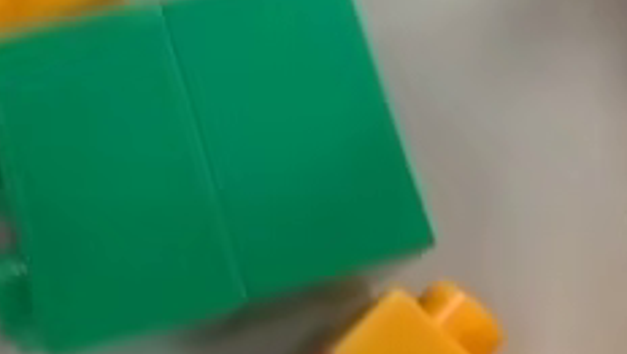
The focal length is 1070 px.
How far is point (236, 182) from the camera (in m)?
0.109
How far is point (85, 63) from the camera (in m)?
0.110
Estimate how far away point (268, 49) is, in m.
0.113
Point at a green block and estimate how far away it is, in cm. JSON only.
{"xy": [298, 133], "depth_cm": 11.1}
